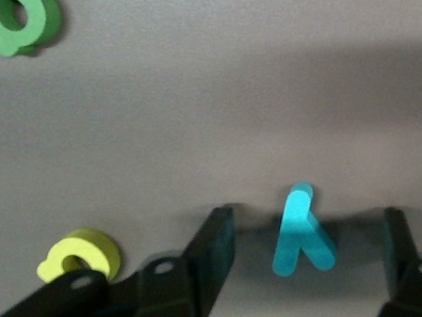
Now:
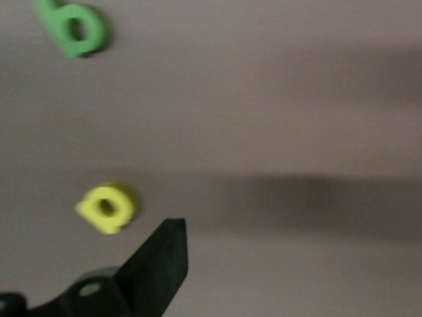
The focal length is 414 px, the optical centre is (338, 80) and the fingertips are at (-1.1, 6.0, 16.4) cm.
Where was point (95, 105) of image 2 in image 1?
[49, 123]
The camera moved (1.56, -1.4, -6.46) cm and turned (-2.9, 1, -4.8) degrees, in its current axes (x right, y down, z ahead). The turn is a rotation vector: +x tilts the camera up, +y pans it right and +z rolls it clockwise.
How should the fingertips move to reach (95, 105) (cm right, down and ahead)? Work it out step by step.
In image 1: (49, 123)
Lens distortion: small
Corrected for the turn = (49, 123) rotated by (2.9, -1, 4.8) degrees = (37, 78)
Shift in x = 37 - 95 = -58 px
Pixels from centre = 37 - 338 = -301 px
Depth = (focal length * move right - pixels from centre * move ahead) / shift = (414 * 1.56 - (-301) * (-6.46)) / (-58) = (645.84 - 1944.46) / (-58) = -1298.62 / (-58) = 22.4 cm
Right of the camera ~ -13.3 cm
Down from the camera ~ 1.3 cm
Offset = (right, down, depth) - fingertips = (-13.3, 1.3, 22.4) - (-1.1, 6.0, 16.4) = (-12.2, -4.7, 6.0) cm
If I closed now, would that point be between the fingertips? no
